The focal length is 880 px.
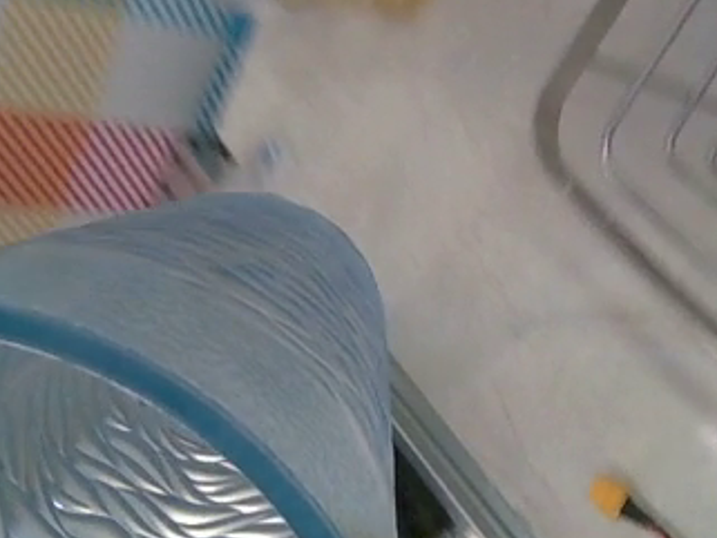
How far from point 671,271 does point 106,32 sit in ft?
1.50

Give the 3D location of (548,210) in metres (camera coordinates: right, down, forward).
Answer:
(0.093, -0.029, 0.432)

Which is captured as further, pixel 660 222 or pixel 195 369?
pixel 660 222

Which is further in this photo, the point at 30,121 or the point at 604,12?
the point at 30,121

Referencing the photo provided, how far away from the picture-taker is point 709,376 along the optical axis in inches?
14.31

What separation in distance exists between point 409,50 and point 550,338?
0.19 metres

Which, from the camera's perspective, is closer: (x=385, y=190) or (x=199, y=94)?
(x=385, y=190)

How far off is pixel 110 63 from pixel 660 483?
1.630ft

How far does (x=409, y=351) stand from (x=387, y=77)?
166mm

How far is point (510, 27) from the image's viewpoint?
455 mm

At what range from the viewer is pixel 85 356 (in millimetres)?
70

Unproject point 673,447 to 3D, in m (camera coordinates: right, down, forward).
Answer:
(0.135, 0.077, 0.375)

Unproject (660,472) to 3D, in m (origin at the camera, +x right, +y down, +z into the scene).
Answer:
(0.131, 0.088, 0.380)

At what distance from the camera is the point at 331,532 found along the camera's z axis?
72 mm

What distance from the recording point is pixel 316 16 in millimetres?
589

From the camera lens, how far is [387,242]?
1.723 feet

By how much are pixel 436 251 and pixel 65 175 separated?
0.35 m

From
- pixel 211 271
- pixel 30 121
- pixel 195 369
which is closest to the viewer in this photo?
pixel 195 369

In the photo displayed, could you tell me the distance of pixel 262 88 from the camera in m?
0.64

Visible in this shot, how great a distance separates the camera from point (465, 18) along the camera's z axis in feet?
1.58

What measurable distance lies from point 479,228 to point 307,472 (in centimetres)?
40.1

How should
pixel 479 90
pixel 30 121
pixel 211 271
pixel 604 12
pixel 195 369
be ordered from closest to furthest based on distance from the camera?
pixel 195 369
pixel 211 271
pixel 604 12
pixel 479 90
pixel 30 121

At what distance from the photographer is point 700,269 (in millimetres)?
368
